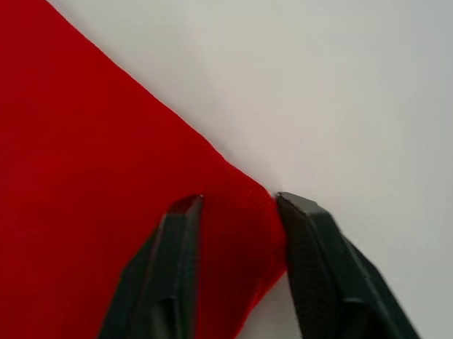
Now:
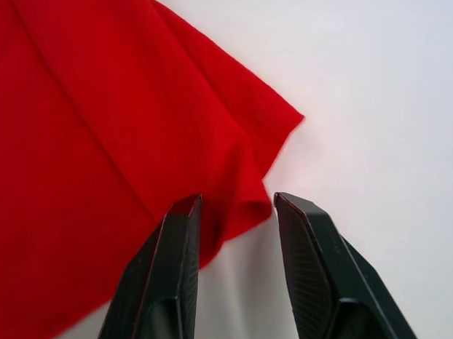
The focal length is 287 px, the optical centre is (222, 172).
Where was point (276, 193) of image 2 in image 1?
on the gripper
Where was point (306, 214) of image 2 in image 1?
on the gripper
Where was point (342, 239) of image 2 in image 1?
on the gripper
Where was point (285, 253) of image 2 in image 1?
on the gripper
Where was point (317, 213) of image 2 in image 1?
on the gripper
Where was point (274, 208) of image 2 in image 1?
on the gripper
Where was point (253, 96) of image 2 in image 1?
hidden
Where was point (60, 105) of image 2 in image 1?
out of view
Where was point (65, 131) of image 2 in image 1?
out of view
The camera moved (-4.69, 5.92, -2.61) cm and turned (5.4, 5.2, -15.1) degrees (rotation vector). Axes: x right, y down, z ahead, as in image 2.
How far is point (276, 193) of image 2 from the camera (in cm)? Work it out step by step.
Same point in image 1: it moves with the camera, so can't triangulate
Depth by eye ≈ 9.5 cm
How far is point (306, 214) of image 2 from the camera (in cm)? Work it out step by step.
Same point in image 1: it moves with the camera, so can't triangulate
Depth by eye ≈ 7.4 cm
